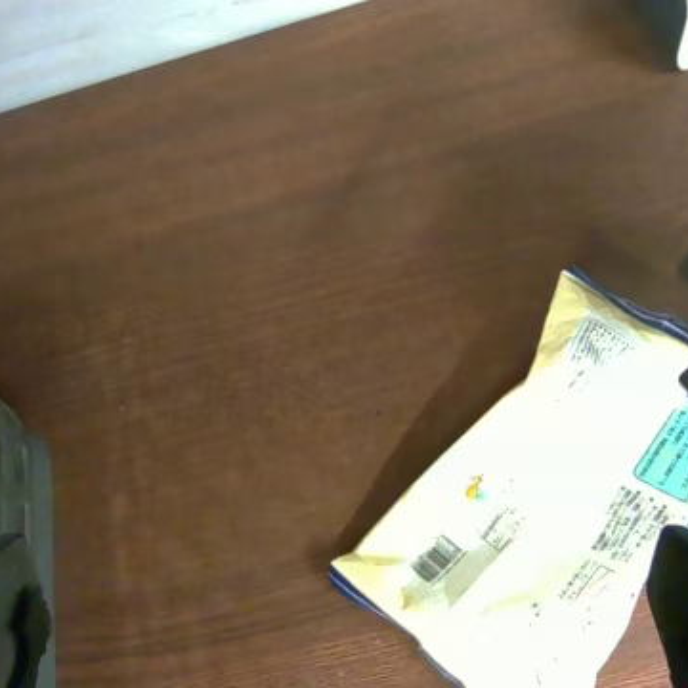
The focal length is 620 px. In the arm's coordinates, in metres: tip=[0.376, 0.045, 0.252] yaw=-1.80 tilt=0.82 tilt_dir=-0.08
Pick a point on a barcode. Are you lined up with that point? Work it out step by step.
Barcode: at (436, 560)
Going straight down, the gripper lands at: (419, 573)
Offset right in the image ≈ 0.010 m
Offset up in the image ≈ 0.006 m
Image right, in the arm's axes = (cos(yaw), sin(yaw)) = (cos(-1.80), sin(-1.80)) = (-0.227, -0.974)
Image up, in the arm's axes = (-sin(yaw), cos(yaw)) = (0.974, -0.227)
Move = offset right * image right + offset up * image up = 0.010 * (-0.227, -0.974) + 0.006 * (0.974, -0.227) = (0.004, -0.011) m
Target = tip + move = (0.376, 0.045) + (0.004, -0.011) = (0.380, 0.034) m
Length of the move = sqrt(0.004^2 + (-0.011)^2) = 0.012 m
Lined up (within 0.02 m)? 0.012 < 0.02, so yes
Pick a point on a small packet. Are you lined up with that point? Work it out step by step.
Small packet: at (501, 562)
Going straight down, the gripper lands at: (419, 573)
Offset right in the image ≈ 0.042 m
Offset up in the image ≈ 0.005 m
Image right, in the arm's axes = (cos(yaw), sin(yaw)) = (cos(-1.80), sin(-1.80)) = (-0.227, -0.974)
Image up, in the arm's axes = (-sin(yaw), cos(yaw)) = (0.974, -0.227)
Move = offset right * image right + offset up * image up = 0.042 * (-0.227, -0.974) + 0.005 * (0.974, -0.227) = (-0.005, -0.042) m
Target = tip + move = (0.376, 0.045) + (-0.005, -0.042) = (0.371, 0.003) m
Length of the move = sqrt((-0.005)^2 + (-0.042)^2) = 0.042 m
Lined up (within 0.02 m)? 0.042 >= 0.02, so no
